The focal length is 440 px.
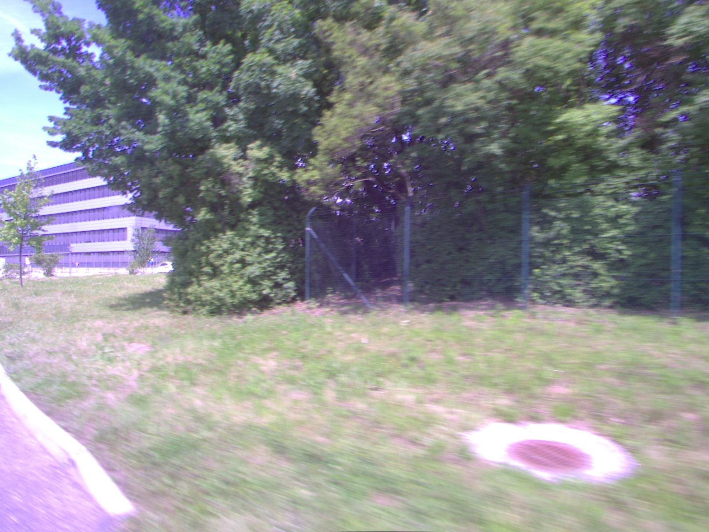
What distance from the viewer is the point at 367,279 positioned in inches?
541

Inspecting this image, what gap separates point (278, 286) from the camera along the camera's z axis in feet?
39.6

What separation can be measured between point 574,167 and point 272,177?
23.0 feet

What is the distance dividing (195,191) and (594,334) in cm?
959

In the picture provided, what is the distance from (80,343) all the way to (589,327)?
8812 mm

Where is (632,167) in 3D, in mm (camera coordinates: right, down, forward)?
(5806, -1975, 8776)

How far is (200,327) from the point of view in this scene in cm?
947

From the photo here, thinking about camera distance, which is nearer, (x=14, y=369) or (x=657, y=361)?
(x=657, y=361)

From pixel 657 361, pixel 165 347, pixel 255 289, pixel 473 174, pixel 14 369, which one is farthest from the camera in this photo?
pixel 255 289

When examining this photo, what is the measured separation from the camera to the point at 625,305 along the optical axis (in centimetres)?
878

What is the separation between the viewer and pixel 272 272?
11.6 m

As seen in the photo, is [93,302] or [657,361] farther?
[93,302]

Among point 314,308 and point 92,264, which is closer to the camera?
point 314,308

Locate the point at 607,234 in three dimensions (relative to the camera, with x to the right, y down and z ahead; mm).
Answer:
(5353, -632, 8876)

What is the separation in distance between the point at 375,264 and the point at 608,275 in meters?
8.41

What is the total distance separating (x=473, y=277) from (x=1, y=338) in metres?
10.1

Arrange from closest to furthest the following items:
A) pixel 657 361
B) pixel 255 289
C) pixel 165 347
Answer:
pixel 657 361, pixel 165 347, pixel 255 289

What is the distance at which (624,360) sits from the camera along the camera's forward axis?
5604 mm

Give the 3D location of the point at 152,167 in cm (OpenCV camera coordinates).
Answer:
(-487, -228, 1092)

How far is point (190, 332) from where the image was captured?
885 cm

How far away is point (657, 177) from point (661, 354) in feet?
13.1

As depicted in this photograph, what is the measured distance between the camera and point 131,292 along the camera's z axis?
16.6 metres

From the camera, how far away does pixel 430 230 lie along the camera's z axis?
35.5 ft
